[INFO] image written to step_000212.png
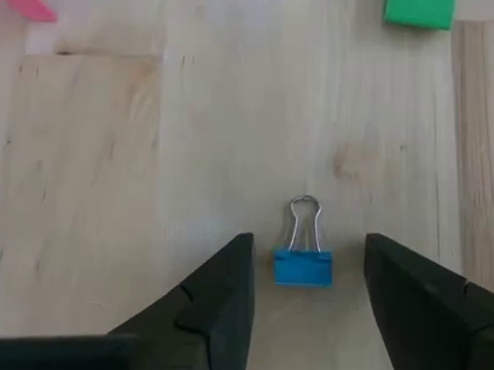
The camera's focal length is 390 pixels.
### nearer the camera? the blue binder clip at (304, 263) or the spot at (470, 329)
The spot at (470, 329)

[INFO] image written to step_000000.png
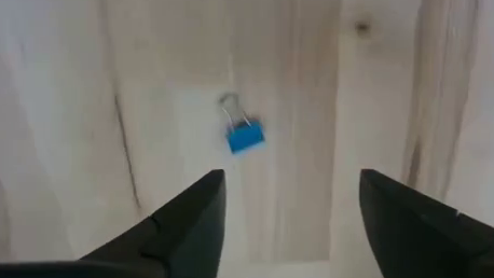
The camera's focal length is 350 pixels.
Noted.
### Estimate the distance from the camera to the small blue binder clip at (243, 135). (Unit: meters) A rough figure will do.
About 0.16 metres

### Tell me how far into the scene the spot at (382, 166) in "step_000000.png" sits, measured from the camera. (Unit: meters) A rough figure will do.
About 0.17 metres

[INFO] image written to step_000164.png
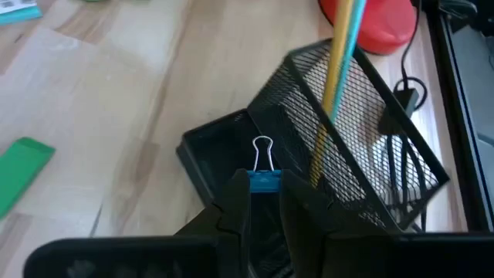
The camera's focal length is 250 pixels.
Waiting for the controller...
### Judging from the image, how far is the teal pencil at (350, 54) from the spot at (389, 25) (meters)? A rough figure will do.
About 0.22 metres

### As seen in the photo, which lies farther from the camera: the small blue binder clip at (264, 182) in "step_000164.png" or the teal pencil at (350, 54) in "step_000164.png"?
The teal pencil

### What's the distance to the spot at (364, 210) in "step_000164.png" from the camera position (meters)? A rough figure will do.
About 0.13 metres

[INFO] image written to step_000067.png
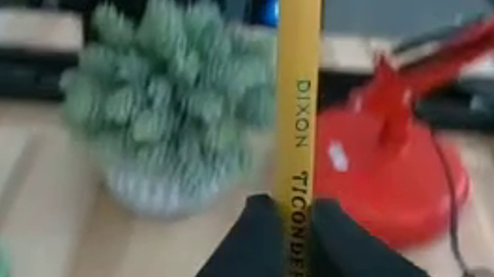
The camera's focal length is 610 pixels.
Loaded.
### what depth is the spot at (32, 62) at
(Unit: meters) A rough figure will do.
About 0.56 metres

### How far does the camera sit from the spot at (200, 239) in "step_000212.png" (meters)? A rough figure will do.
About 0.11 metres

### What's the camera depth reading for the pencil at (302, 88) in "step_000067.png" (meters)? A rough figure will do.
About 0.10 metres

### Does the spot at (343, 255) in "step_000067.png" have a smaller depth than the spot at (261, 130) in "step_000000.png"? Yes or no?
Yes

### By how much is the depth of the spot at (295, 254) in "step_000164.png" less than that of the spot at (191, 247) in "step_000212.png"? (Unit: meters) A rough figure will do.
0.03 metres

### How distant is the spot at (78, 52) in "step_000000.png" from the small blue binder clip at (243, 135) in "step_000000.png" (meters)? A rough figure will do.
About 0.08 metres

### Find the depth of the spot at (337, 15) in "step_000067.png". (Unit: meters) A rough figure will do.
About 2.66 metres

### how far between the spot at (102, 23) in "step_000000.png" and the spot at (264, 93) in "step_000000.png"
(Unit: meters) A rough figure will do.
About 0.07 metres

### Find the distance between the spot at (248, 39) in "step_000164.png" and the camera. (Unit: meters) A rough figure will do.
About 0.25 metres

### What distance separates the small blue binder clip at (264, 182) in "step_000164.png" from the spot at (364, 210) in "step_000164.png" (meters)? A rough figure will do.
About 0.06 metres

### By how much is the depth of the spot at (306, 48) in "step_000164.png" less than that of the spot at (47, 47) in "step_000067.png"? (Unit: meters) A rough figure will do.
0.44 metres

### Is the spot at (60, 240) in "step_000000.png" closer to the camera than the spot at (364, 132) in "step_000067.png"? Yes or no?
Yes

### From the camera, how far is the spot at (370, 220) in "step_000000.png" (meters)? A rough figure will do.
About 0.10 metres

